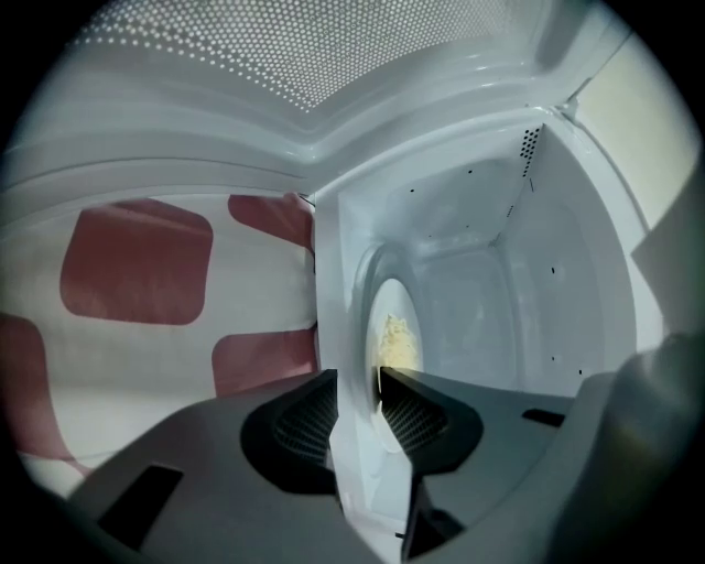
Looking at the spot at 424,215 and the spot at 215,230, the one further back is the spot at 424,215.
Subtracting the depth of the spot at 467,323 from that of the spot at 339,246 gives -15.8 cm.
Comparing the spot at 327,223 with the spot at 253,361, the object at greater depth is the spot at 327,223.
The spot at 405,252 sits 26.9 cm from the camera.
